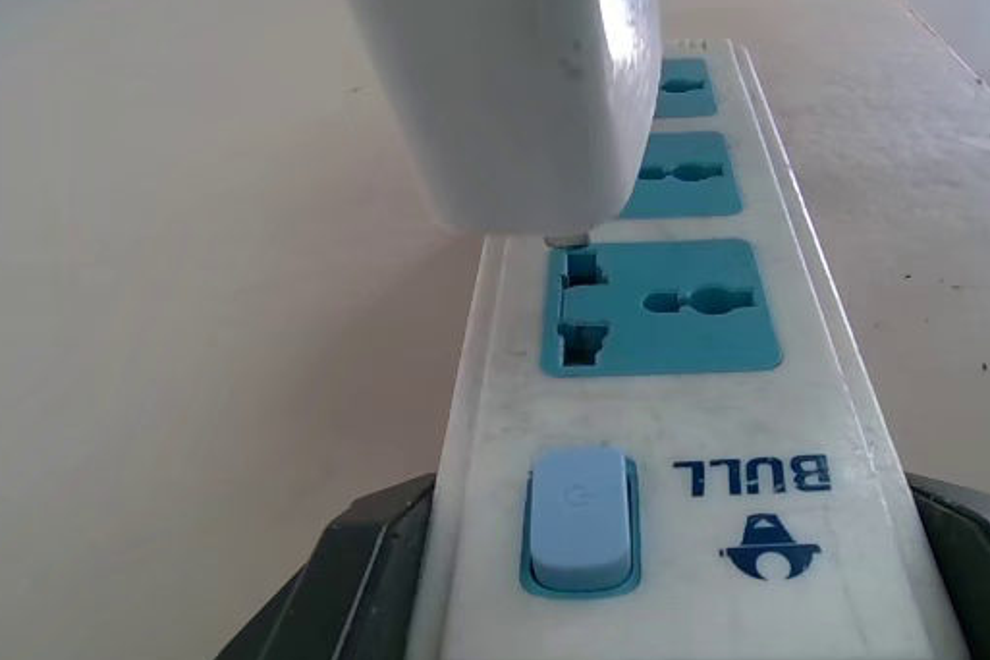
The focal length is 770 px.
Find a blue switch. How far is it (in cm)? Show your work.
Location: (579, 518)
Opposite edges: (529, 519), (632, 519)
Size in pixels = 632 - 529 = 103 px
Actual size ≈ 1.1 cm
Depth = focal length * actual size / size in pixels = 770 * 1.1 / 103 = 8.2 cm
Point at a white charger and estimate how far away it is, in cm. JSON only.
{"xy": [512, 91], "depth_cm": 7.0}
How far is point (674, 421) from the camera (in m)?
0.096
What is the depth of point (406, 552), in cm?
8.3
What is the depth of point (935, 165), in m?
0.208
